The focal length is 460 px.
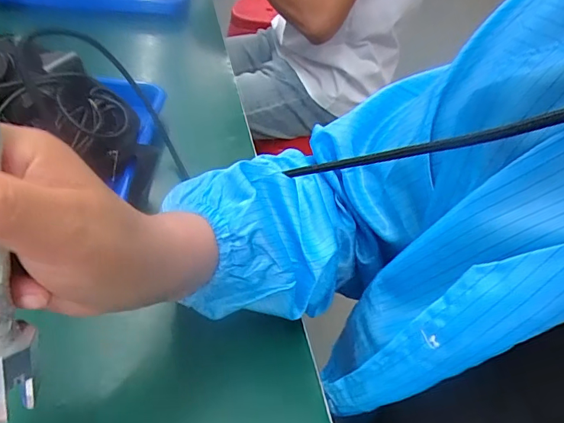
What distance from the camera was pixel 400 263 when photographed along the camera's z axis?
0.896ft

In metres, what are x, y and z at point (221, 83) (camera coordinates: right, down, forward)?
(-0.126, -0.264, 0.929)

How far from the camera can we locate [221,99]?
0.999 meters

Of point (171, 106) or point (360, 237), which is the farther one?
point (171, 106)

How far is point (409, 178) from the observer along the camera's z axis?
0.915 feet

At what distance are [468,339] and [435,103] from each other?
13.1 cm

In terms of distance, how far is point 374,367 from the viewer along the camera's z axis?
0.229m

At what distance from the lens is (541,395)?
0.589 ft

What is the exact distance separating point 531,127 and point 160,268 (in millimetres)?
176

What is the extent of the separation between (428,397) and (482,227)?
84 mm

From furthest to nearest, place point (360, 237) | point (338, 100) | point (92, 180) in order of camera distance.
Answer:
1. point (338, 100)
2. point (360, 237)
3. point (92, 180)

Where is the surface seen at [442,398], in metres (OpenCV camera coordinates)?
(0.073, 0.085, 0.214)

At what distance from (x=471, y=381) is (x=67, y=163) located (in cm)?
19.8

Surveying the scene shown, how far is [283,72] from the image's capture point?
3.274ft

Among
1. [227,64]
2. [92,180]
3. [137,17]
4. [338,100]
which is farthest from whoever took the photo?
[338,100]

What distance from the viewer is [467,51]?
24.8 centimetres

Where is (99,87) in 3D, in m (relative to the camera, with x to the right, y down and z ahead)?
(-0.179, -0.121, 0.436)

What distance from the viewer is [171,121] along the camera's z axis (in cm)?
109.0

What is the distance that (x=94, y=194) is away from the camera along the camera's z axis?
193 millimetres

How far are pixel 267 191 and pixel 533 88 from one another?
0.523 feet

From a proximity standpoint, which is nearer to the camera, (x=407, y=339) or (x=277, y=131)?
(x=407, y=339)

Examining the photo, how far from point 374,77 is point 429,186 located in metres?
0.784
